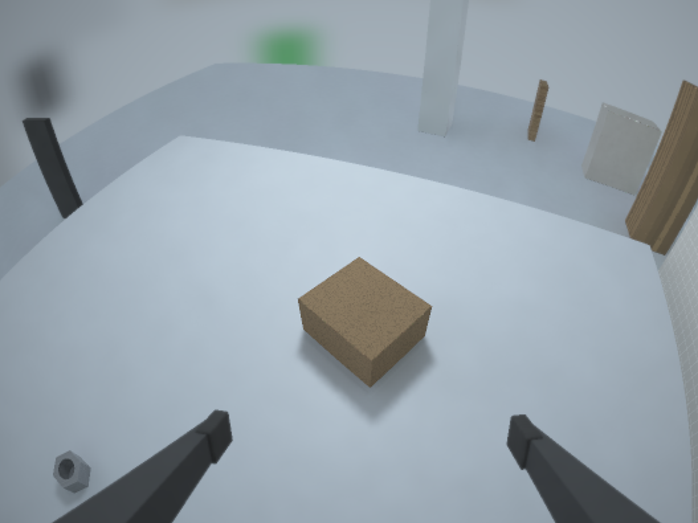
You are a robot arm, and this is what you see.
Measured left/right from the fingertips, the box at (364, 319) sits 1.1 cm left.
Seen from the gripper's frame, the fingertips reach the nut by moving 33.4 cm left, 16.8 cm down and 10.9 cm forward.
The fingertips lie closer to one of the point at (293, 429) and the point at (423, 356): the point at (293, 429).
